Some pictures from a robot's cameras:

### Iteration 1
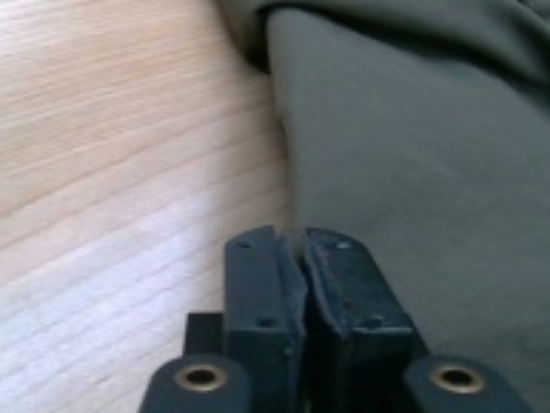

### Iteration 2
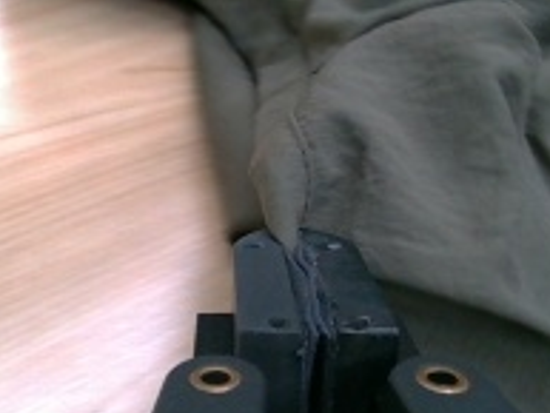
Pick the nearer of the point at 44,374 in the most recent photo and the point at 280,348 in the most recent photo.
the point at 280,348 in the most recent photo
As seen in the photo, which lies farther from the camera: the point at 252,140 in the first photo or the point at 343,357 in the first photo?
the point at 252,140 in the first photo
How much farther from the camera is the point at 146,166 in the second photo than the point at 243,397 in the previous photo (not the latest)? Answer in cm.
13.7 cm
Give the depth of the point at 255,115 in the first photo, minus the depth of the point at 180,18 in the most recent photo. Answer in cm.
-6.2 cm
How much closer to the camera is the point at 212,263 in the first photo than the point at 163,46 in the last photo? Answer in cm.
8.1 cm
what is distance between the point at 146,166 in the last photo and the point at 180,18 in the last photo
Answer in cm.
7.5 cm
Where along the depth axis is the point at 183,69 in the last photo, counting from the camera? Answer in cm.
23.4 cm
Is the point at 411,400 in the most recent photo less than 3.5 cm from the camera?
no
